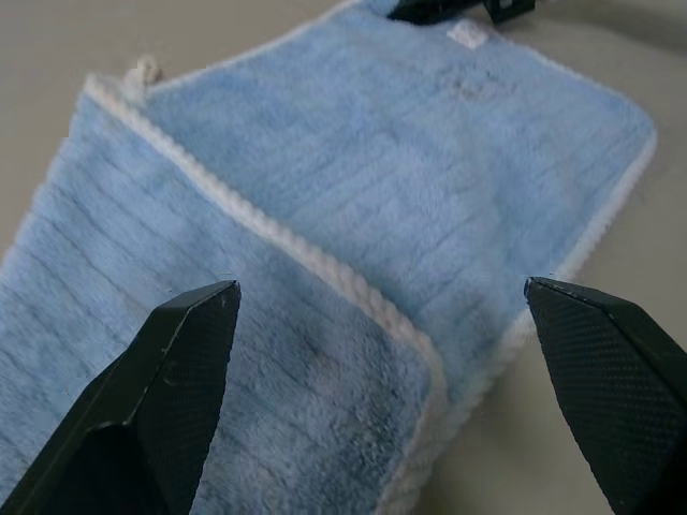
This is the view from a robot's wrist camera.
<question>In this image, which is closer: the point at <19, 263> or the point at <286, 461>?</question>
<answer>the point at <286, 461></answer>
<question>Which object lies further away from the lens, the point at <382, 358> or the point at <574, 384>?</question>
<answer>the point at <382, 358></answer>
<question>how far away is the point at <415, 297> from the camera in this shot
Answer in millimetres. No need to be exact.</question>
<answer>155 millimetres</answer>
<question>How far away does the point at <319, 260> sit from the point where this was shot (millimetres)? No need to be exact.</question>
<answer>151 millimetres</answer>
<question>Tell me the distance from the camera to the point at <315, 111>. Answer in millimetres. No need to be exact.</question>
<answer>217 millimetres</answer>
<question>Work out how far the point at <415, 297> is from the point at <19, 263>. Answer in millimetres. No need to be exact.</question>
<answer>140 millimetres</answer>
